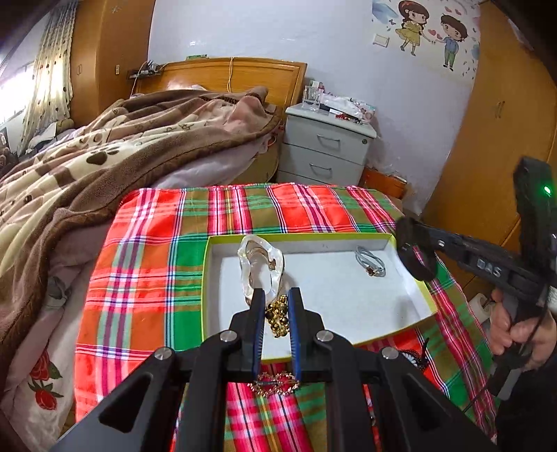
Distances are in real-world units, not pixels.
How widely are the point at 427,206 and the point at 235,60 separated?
63.91 inches

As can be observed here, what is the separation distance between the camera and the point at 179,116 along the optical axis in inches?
32.58

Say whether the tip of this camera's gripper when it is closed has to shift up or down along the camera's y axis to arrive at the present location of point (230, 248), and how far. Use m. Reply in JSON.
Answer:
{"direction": "up", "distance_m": 0.023}

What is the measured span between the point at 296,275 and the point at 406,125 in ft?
4.33

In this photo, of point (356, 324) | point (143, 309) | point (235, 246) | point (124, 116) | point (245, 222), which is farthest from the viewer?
point (124, 116)

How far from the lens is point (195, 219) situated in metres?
0.32

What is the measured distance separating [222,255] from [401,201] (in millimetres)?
1204

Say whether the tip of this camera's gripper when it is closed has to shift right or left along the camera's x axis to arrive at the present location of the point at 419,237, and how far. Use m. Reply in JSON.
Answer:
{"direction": "right", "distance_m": 0.137}

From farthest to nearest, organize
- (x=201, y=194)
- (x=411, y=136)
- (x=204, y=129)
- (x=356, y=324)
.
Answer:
1. (x=411, y=136)
2. (x=204, y=129)
3. (x=201, y=194)
4. (x=356, y=324)

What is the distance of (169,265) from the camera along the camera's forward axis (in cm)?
24.8

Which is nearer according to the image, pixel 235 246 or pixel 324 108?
pixel 235 246

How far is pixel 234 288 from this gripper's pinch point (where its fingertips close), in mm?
121

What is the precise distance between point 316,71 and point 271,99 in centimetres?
34.8

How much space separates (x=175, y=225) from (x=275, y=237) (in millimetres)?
155

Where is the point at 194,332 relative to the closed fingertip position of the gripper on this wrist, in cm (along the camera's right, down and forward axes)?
(-8.2, 6.1, 6.3)

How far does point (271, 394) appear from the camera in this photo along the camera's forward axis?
0.16 metres

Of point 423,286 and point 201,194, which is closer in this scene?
point 423,286

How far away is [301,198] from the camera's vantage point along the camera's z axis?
15.03 inches

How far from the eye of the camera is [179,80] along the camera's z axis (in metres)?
1.16

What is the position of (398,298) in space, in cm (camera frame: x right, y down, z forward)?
(17.3, 8.3, 25.7)

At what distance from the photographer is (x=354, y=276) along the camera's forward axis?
277 millimetres

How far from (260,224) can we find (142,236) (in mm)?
177

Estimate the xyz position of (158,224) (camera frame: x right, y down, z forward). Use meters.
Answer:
(-0.177, -0.022, 0.289)

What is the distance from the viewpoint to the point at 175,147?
1.626ft

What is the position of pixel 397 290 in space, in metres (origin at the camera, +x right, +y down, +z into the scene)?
(0.177, 0.074, 0.268)

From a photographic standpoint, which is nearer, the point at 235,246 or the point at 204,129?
the point at 235,246

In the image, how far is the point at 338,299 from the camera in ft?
0.81
